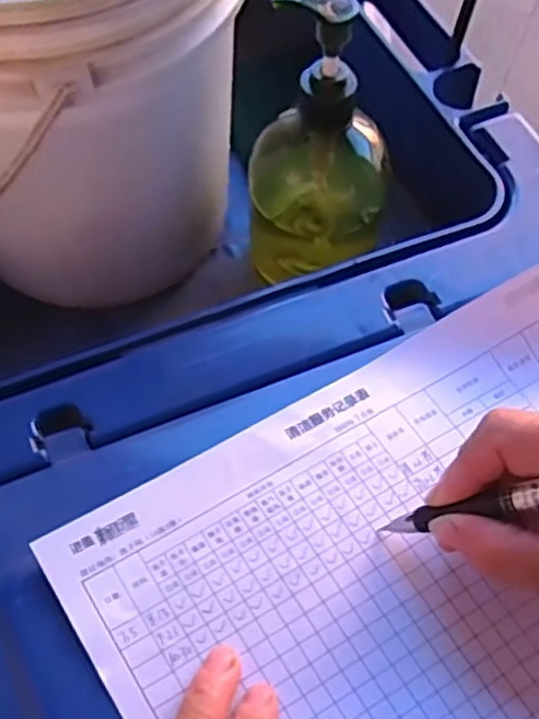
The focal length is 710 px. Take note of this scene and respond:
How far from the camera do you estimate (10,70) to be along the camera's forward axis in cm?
33.1

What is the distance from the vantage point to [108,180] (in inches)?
15.12

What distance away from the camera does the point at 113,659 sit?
0.271 meters

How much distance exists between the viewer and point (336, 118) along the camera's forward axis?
1.390 feet

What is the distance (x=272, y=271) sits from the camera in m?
0.499

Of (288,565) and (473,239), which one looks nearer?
(288,565)

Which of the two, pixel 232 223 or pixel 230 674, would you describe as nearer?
pixel 230 674

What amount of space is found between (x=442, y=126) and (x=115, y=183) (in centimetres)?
21.5

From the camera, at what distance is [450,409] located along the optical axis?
342 mm

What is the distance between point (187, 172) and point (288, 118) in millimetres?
63

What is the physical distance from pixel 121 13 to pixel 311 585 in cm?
25.7

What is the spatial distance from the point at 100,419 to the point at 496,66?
7.529 feet

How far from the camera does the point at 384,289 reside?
0.392m

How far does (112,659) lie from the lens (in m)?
0.271

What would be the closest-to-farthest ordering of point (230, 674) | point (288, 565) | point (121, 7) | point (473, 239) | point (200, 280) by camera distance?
point (230, 674) → point (288, 565) → point (121, 7) → point (473, 239) → point (200, 280)

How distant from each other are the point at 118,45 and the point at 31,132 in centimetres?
5.4

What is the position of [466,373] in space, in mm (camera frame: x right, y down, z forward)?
(96, 10, 353)

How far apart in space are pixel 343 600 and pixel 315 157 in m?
0.270

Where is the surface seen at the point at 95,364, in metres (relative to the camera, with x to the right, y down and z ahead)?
(-0.089, 0.005, 0.362)

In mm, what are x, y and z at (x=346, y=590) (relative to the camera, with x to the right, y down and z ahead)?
(32, 100, 289)

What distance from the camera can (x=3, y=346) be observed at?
0.460 metres

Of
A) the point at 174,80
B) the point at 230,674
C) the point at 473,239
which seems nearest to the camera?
the point at 230,674

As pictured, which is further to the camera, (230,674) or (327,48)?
(327,48)
